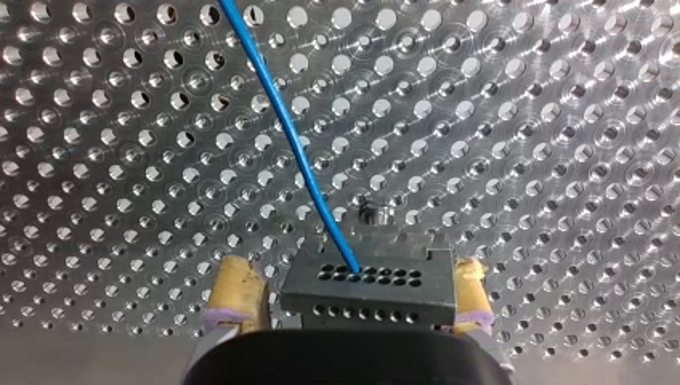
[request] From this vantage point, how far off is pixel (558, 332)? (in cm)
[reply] The depth is 30.3 centimeters.
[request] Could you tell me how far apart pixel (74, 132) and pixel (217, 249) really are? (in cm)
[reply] ~9.9 centimeters
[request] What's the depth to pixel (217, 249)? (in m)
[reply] It's 0.290 meters away.
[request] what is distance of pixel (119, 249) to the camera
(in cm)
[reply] The depth is 29.4 centimeters.
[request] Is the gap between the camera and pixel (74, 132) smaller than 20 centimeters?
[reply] nope
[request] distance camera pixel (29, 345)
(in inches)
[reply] It's 13.2 inches away.
